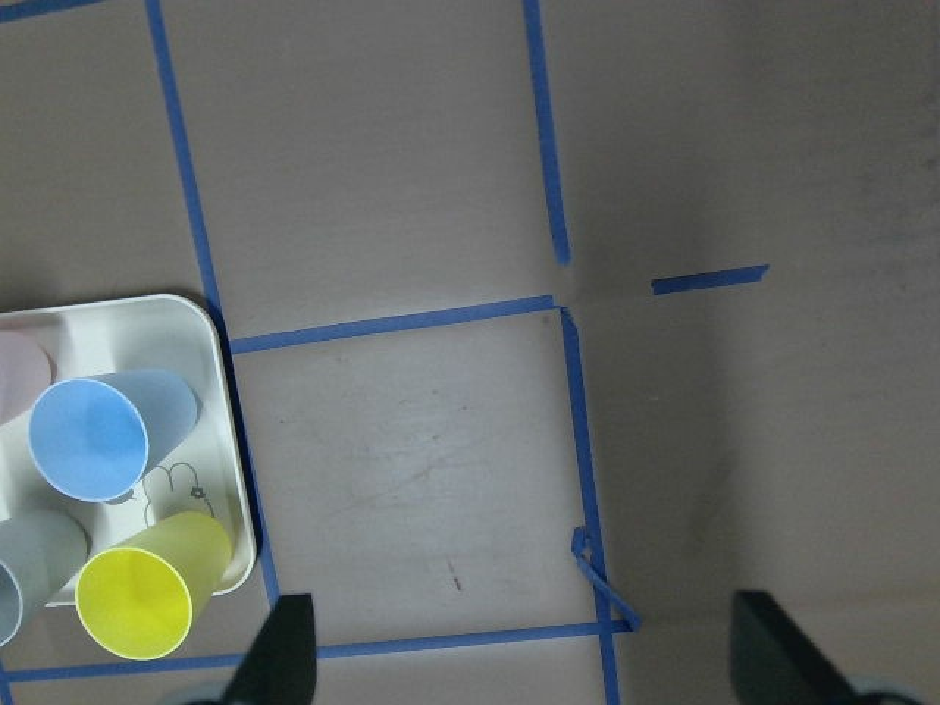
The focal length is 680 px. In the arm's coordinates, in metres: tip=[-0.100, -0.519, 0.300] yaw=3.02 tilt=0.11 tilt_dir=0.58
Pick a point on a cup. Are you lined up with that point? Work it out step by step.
Cup: at (103, 429)
Spot straight below the gripper: (531, 359)
Offset right in the picture: about -0.286 m
Offset up in the picture: about -0.041 m
Picture right, in the arm's axes = (cos(yaw), sin(yaw)) = (cos(3.02), sin(3.02)) = (-0.993, 0.121)
Picture up, in the arm's axes = (-sin(yaw), cos(yaw)) = (-0.121, -0.993)
Move = offset right * picture right + offset up * picture up = -0.286 * (-0.993, 0.121) + (-0.041) * (-0.121, -0.993) = (0.289, 0.006) m
Target = tip + move = (-0.100, -0.519) + (0.289, 0.006) = (0.189, -0.513) m
Length of the move = sqrt(0.289^2 + 0.006^2) = 0.289 m
Lined up (within 0.02 m)? 0.289 >= 0.02, so no
